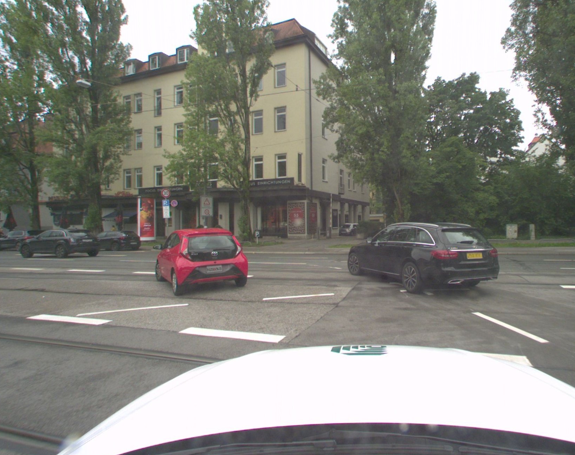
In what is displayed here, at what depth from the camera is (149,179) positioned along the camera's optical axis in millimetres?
40747

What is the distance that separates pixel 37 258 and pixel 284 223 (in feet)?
60.1

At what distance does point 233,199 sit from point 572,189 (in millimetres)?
28046

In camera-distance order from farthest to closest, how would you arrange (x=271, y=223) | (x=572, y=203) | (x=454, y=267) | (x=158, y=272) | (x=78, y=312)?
(x=271, y=223) > (x=572, y=203) > (x=158, y=272) > (x=78, y=312) > (x=454, y=267)

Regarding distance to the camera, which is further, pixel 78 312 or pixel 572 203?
pixel 572 203

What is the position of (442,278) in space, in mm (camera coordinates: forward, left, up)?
(5855, -2878, -937)

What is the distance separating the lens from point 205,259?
7.96m

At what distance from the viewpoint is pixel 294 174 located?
31243 mm

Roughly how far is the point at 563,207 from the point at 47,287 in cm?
2753

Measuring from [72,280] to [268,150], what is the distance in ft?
76.5

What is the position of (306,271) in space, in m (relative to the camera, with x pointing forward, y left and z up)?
(10.74, -0.67, -1.35)

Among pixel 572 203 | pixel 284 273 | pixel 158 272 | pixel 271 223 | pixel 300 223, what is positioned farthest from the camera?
pixel 271 223

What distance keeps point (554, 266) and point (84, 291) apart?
1320cm

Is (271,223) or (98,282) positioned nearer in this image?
(98,282)

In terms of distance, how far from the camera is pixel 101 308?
731cm

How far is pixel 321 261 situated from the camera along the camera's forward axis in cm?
1369

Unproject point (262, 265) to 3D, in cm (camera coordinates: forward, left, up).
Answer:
(1276, 79, -134)

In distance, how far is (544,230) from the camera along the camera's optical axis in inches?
875

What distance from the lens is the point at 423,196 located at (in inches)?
1036

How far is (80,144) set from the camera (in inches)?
1306

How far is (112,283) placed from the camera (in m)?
10.5

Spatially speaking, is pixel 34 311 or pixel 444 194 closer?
pixel 34 311

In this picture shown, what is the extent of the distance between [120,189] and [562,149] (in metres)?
44.0
